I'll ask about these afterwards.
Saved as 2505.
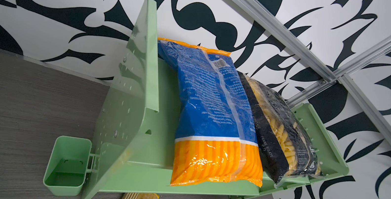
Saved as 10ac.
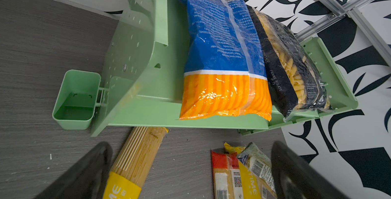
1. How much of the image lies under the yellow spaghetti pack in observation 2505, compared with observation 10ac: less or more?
Less
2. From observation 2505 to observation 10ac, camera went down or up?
Down
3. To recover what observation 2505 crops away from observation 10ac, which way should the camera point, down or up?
Down
